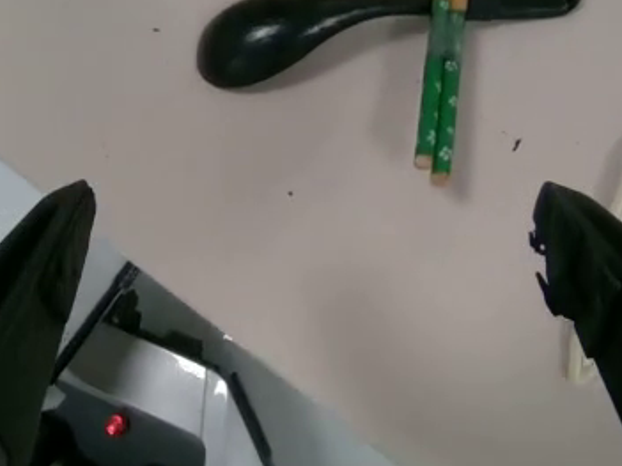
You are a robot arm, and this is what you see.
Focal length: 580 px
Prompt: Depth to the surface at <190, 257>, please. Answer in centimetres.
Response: Approximately 24.4 centimetres.

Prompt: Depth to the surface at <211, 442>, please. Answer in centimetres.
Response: Approximately 78.0 centimetres.

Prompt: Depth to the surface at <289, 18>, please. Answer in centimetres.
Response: Approximately 23.3 centimetres.

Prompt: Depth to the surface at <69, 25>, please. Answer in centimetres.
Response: Approximately 26.6 centimetres.

